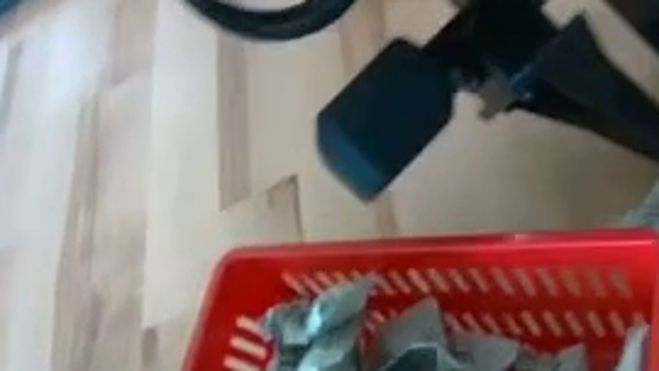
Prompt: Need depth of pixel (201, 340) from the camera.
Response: 264 mm

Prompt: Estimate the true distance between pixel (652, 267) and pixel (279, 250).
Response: 120 mm

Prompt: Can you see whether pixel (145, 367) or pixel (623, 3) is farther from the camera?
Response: Pixel (145, 367)

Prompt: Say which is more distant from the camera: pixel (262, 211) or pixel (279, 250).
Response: Pixel (262, 211)

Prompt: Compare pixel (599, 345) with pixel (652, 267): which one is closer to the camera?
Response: Pixel (652, 267)

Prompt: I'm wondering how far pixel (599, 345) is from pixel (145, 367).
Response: 208 mm

